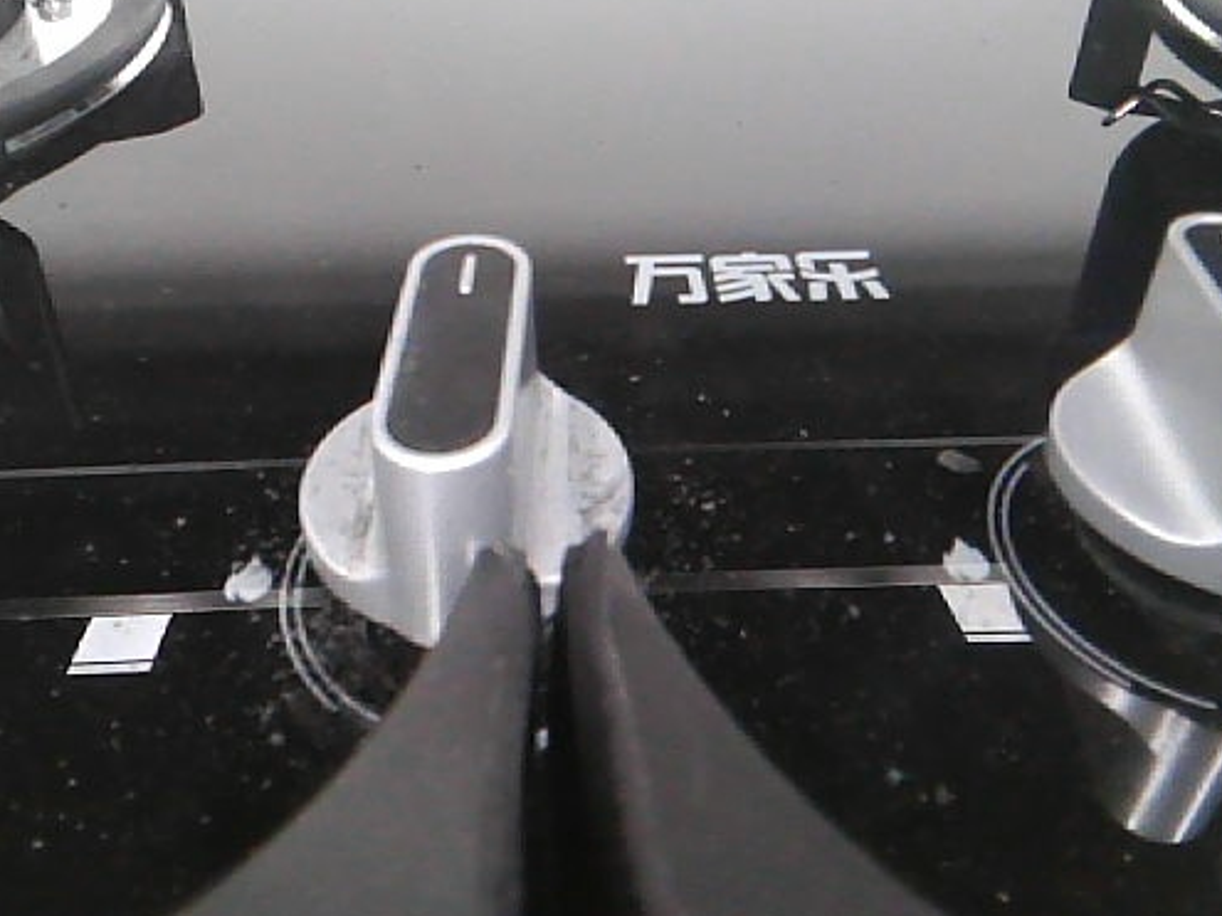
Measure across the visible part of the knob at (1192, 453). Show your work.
True size ≈ 4.8 cm
Endpoints: (1192, 216), (1192, 586)
Size in pixels = 586 − 216 = 370 px
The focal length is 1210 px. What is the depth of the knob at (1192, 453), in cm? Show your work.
Depth = focal length × true size ÷ size in pixels = 1210 × 4.8 ÷ 370 = 15.7 cm
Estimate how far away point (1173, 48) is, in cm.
31.0
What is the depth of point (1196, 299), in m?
0.15
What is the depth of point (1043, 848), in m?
0.14
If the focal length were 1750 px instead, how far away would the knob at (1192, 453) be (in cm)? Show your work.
Depth = focal length × true size ÷ size in pixels = 1750 × 4.8 ÷ 370 = 22.7 cm
